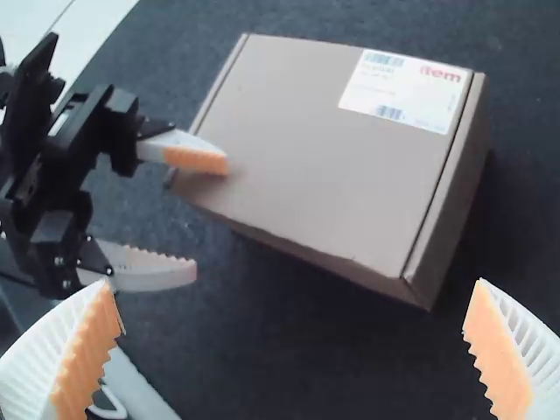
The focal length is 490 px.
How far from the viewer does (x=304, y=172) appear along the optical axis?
0.893ft

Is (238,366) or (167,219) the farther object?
(167,219)

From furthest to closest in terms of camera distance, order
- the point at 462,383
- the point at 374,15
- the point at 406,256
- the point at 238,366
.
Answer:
the point at 374,15 → the point at 238,366 → the point at 462,383 → the point at 406,256

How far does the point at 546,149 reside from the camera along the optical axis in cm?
30.8

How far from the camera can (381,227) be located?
0.243m

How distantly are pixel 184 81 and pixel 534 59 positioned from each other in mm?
351

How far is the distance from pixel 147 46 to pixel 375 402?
478 millimetres

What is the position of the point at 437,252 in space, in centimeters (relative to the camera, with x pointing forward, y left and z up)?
(26.1, -8.5, -1.8)

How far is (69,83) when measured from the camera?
59.7cm

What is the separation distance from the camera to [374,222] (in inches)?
9.64

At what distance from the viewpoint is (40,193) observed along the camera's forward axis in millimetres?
250

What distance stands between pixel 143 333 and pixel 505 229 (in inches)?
11.92

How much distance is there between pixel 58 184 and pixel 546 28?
16.07 inches

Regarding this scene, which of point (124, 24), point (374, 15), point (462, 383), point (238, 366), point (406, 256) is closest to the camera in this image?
point (406, 256)

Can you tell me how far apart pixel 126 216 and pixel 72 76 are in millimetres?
298

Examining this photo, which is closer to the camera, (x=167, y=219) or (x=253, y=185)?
(x=253, y=185)

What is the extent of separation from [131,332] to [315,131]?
24.5cm

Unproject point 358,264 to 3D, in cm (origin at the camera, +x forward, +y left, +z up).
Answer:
(24.6, -3.7, -2.3)

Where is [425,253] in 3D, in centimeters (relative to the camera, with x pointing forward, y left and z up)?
(23.5, -7.0, -1.7)

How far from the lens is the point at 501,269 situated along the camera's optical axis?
0.294 m

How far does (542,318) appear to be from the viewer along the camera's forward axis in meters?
0.270

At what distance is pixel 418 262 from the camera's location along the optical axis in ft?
0.756

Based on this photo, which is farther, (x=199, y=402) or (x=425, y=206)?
(x=199, y=402)
